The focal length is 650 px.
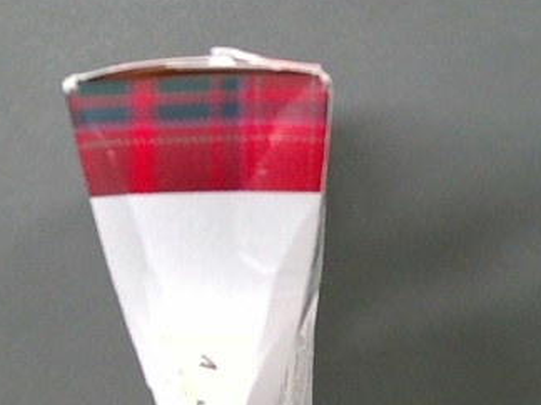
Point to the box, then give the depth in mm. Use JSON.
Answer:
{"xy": [204, 255], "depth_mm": 130}

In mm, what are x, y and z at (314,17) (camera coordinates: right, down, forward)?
(18, -73, 269)

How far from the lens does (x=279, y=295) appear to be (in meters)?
0.130

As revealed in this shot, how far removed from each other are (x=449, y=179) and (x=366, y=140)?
3.9 centimetres

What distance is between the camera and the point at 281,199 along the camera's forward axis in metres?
0.132

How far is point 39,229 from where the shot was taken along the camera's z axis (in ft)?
0.922

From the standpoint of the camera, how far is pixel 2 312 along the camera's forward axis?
28.5cm

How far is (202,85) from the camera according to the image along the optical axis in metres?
0.132

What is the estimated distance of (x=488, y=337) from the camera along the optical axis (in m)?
0.283

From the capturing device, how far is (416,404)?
0.287m

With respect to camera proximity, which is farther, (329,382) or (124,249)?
(329,382)

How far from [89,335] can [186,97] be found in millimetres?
185

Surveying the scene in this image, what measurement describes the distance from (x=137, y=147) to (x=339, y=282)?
0.166m

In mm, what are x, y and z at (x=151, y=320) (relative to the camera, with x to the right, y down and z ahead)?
(-24, 24, 128)

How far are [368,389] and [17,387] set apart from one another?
16.0 cm

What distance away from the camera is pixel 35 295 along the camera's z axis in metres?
0.284

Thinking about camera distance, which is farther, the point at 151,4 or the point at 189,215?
the point at 151,4
